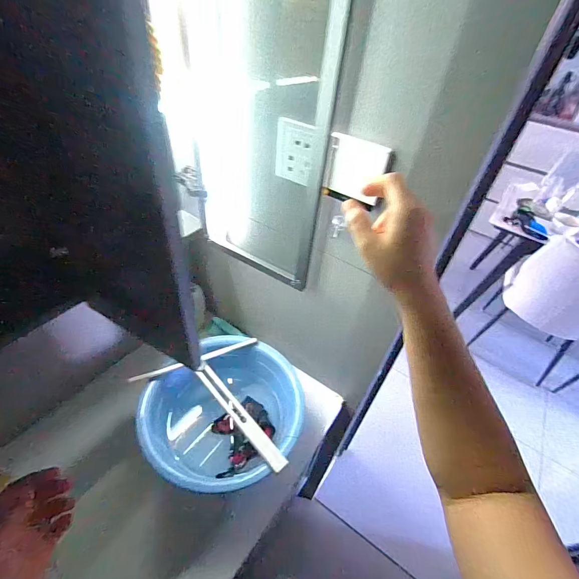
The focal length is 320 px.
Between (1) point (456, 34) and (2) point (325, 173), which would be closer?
(1) point (456, 34)

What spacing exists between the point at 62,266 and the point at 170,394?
0.351 meters

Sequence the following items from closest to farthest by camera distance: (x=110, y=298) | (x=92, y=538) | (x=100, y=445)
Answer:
(x=110, y=298)
(x=92, y=538)
(x=100, y=445)

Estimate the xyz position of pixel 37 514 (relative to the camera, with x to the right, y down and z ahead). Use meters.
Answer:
(-0.254, 0.226, 0.323)

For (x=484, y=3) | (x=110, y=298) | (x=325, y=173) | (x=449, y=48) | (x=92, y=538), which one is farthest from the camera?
(x=92, y=538)

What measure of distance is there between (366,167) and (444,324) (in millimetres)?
241

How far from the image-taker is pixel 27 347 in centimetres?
69.4

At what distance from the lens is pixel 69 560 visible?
2.129 ft

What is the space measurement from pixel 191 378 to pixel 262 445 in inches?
9.83

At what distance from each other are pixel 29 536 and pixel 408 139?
1.943 ft

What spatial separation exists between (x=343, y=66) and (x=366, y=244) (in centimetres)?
22.9

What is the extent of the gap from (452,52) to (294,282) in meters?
0.391

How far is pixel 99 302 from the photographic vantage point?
572mm

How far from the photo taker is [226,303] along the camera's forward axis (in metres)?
0.852

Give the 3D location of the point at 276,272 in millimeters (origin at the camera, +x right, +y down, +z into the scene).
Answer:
(-25, -34, 624)

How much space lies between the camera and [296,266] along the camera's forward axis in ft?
1.915

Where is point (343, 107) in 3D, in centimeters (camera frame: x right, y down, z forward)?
(7.0, -23.4, 41.4)

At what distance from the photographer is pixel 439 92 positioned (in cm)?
35.8

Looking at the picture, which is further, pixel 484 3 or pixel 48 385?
pixel 48 385

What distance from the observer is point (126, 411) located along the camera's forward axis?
2.609 ft

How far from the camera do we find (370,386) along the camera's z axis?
729mm

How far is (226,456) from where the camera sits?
0.651 meters
